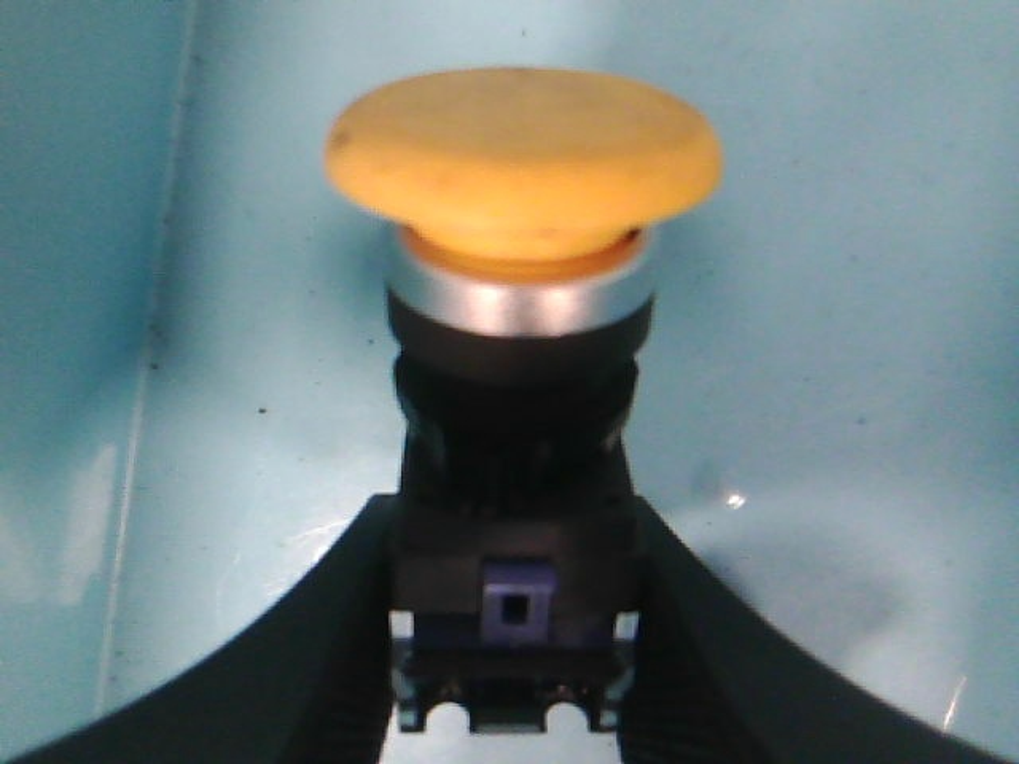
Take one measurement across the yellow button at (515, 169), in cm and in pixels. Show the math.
Physical size: about 4.3 cm
Opposite edges: (327, 169), (720, 169)
Size in the image = 720 - 327 = 393 px
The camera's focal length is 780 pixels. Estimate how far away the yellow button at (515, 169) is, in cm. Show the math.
Distance from the camera = focal length * physical size / size in the image = 780 * 4.3 / 393 = 8.5 cm
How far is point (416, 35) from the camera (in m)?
0.148
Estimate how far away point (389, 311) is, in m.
0.089
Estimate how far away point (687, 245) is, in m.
0.151
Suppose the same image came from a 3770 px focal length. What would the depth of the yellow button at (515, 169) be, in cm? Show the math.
Distance from the camera = focal length * physical size / size in the image = 3770 * 4.3 / 393 = 41.2 cm
